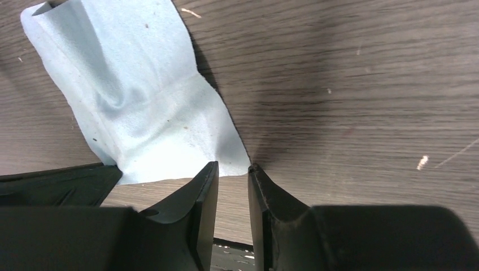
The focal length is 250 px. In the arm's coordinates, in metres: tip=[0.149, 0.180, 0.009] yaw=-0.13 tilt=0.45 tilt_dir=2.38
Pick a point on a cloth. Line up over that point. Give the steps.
Cloth: pixel (113, 46)
Going straight down, the gripper lands at: (233, 164)
Gap right in the image ≈ -0.069 m
Gap up in the image ≈ 0.065 m
Image right, in the arm's axes = (cos(yaw), sin(yaw)) = (cos(-0.13), sin(-0.13)) = (0.992, -0.130)
Image up, in the arm's axes = (-sin(yaw), cos(yaw)) = (0.130, 0.992)
Move = gap right * image right + gap up * image up = -0.069 * (0.992, -0.130) + 0.065 * (0.130, 0.992) = (-0.060, 0.073) m
New position = tip + move = (0.149, 0.180) + (-0.060, 0.073) = (0.089, 0.253) m
Length of the move = sqrt((-0.060)^2 + 0.073^2) = 0.094 m
Lined up before moving (within 0.02 m)? 0.094 >= 0.02, so no
